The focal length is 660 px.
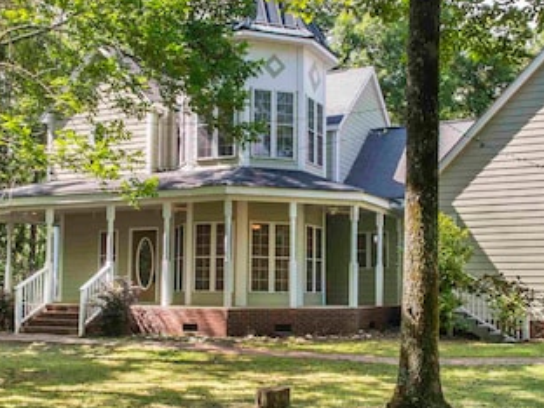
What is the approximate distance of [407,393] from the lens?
6115 mm

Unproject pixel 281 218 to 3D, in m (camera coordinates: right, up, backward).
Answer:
(0.25, -0.40, -17.34)

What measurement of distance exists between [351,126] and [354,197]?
585cm

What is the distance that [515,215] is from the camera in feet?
52.5

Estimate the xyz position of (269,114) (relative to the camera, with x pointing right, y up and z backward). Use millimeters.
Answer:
(-72, 2362, -17708)

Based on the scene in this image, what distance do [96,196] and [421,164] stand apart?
11723 millimetres

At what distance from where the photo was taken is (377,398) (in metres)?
7.41

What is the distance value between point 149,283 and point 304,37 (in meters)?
7.82

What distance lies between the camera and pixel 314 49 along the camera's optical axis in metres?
18.2

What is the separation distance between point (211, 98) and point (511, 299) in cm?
655

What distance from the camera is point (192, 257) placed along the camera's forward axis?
17.3 metres

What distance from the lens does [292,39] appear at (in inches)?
685

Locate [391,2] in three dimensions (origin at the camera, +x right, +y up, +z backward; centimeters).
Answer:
(154, 260, -872)

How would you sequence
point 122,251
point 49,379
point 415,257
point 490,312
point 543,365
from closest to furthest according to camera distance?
point 415,257 < point 49,379 < point 543,365 < point 490,312 < point 122,251

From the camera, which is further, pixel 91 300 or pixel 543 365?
pixel 91 300

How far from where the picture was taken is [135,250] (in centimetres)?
1859

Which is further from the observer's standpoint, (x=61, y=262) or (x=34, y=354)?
(x=61, y=262)

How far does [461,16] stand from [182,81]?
15.0 feet

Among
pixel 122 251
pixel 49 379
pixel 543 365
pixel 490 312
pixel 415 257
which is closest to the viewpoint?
pixel 415 257

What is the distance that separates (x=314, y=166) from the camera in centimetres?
1860

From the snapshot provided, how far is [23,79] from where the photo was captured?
37.6 ft

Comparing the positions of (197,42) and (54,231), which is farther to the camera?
(54,231)

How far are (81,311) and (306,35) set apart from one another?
29.6 feet
